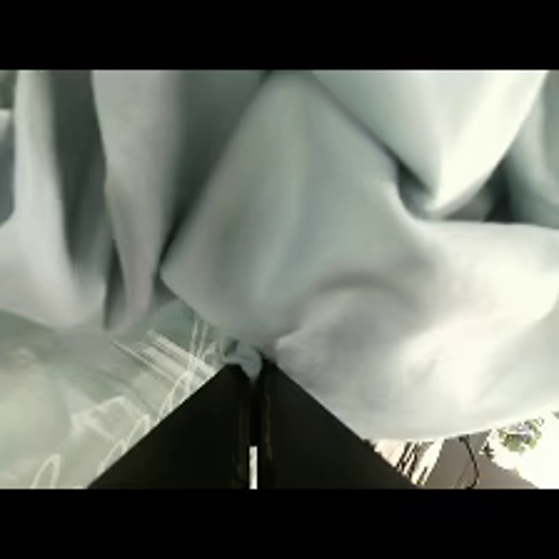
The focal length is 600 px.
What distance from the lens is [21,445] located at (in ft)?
0.519

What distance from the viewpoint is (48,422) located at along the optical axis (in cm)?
16.4

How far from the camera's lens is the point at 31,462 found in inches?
6.48

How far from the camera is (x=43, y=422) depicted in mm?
162
